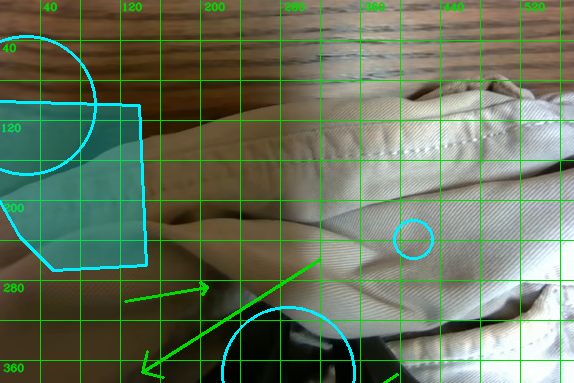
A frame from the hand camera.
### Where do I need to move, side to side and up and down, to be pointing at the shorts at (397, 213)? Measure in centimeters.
right by 2 cm, then up by 3 cm

